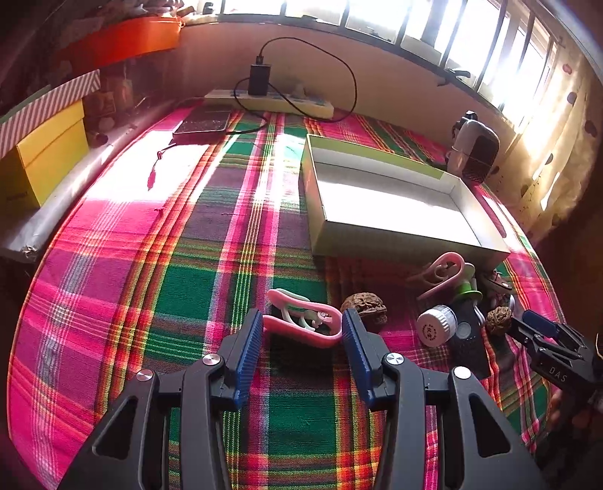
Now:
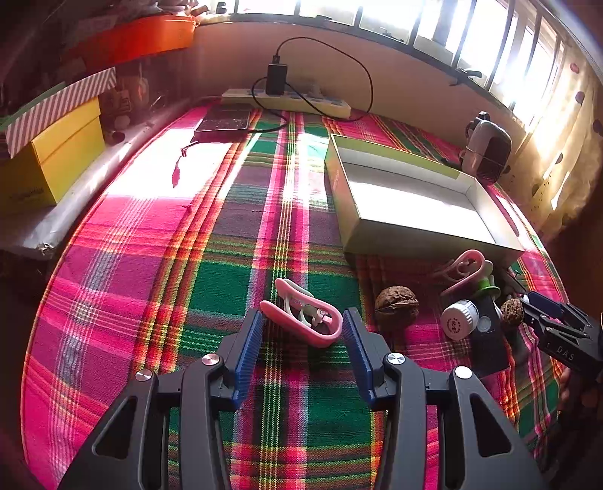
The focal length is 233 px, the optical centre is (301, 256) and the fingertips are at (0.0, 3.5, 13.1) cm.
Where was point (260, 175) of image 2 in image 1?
[234, 177]
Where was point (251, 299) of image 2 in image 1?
[214, 303]
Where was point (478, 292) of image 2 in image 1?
[458, 297]
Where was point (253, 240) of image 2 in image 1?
[220, 243]
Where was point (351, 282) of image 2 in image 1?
[318, 286]
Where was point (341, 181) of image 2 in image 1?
[312, 182]
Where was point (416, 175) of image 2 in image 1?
[397, 175]
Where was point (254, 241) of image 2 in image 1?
[221, 244]
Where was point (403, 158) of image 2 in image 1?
[383, 159]
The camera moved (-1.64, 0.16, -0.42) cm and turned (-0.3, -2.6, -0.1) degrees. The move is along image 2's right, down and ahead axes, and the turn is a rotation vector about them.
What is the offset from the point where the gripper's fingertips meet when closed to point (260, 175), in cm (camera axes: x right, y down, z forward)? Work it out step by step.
Same point in image 1: (234, 177)
Lens distortion: too large to triangulate
Depth ≈ 22.9 cm
Right of the camera ≈ -4.3 cm
Down from the camera ≈ -8.4 cm
Offset = (right, down, depth) - fingertips = (-4.3, -8.4, 22.9) - (0.0, 3.5, 13.1) = (-4.3, -11.9, 9.8) cm
Would the fingertips close on that exact spot? no
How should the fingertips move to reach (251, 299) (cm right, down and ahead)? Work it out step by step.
Same point in image 1: (214, 303)
Lens distortion: too large to triangulate
Depth ≈ 14.5 cm
Right of the camera ≈ -3.3 cm
Down from the camera ≈ 2.8 cm
Offset = (right, down, depth) - fingertips = (-3.3, 2.8, 14.5) - (0.0, 3.5, 13.1) = (-3.3, -0.7, 1.4) cm
Would the fingertips close on that exact spot? no
